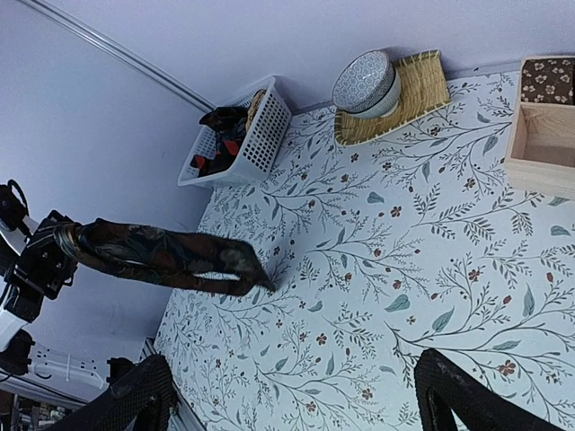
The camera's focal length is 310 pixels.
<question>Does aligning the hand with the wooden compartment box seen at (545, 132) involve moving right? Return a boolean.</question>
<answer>True</answer>
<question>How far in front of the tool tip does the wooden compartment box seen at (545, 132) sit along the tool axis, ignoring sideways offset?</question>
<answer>Approx. 20.0 cm</answer>
